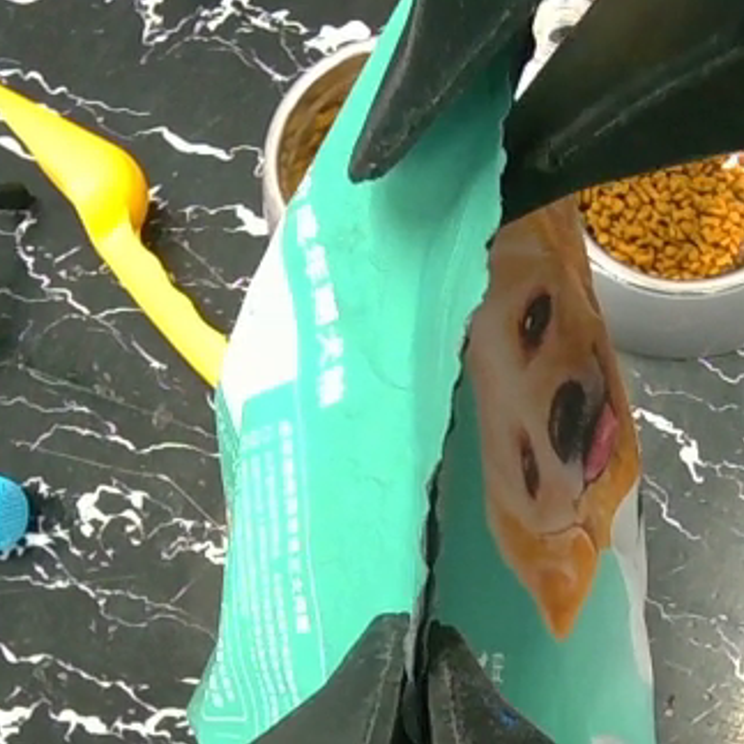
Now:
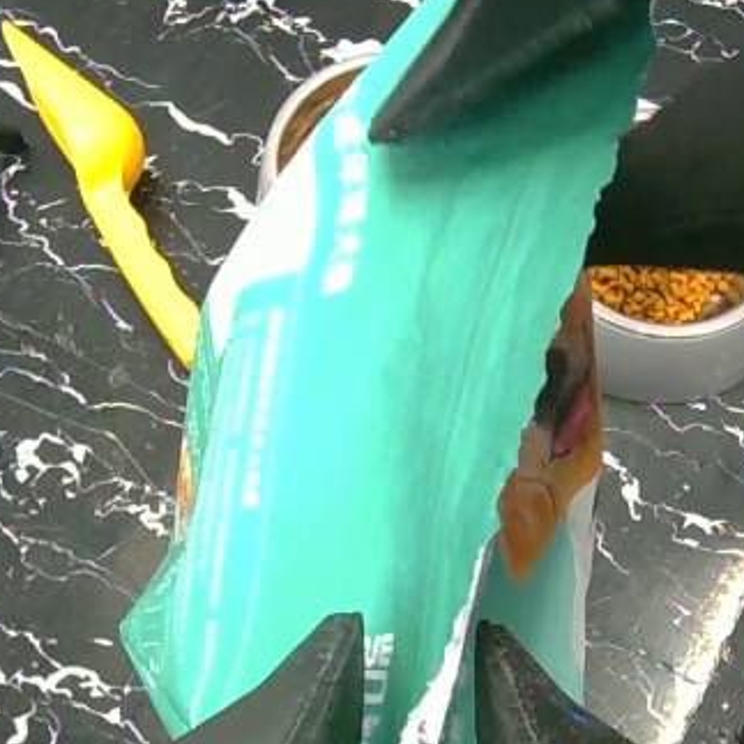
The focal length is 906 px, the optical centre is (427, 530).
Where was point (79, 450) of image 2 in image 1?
[136, 496]
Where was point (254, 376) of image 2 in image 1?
[274, 491]
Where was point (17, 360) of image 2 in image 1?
[62, 417]
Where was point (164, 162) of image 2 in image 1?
[168, 190]
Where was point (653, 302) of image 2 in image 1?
[686, 254]
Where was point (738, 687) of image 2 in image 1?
out of view
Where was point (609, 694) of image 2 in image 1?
[695, 665]
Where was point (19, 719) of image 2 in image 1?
out of view
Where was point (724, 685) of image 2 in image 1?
out of view
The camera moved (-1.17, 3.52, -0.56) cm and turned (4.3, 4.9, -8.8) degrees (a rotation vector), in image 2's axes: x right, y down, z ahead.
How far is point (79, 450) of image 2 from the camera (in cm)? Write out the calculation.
In image 1: (136, 496)
Lens distortion: small
Corrected for the turn = (136, 496) rotated by (-4.3, -4.9, 8.8) degrees = (53, 512)
Parallax in y = 512 - 450 = 62 px
Pixels from centre = 512 - 530 = -18 px
Depth = (focal length * move down - pixels from centre * move ahead) / parallax = (906 * 3.52 - (-18) * (-0.56)) / 62 = (3189.12 - 10.08) / 62 = 3179.04 / 62 = 51.3 cm
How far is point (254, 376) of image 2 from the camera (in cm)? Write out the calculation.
In image 1: (274, 491)
Lens distortion: small
Corrected for the turn = (274, 491) rotated by (-4.3, -4.9, 8.8) degrees = (196, 529)
Parallax in y = 529 - 376 = 153 px
Pixels from centre = 529 - 530 = -1 px
Depth = (focal length * move down - pixels from centre * move ahead) / parallax = (906 * 3.52 - (-1) * (-0.56)) / 153 = (3189.12 - 0.56) / 153 = 3188.56 / 153 = 20.8 cm
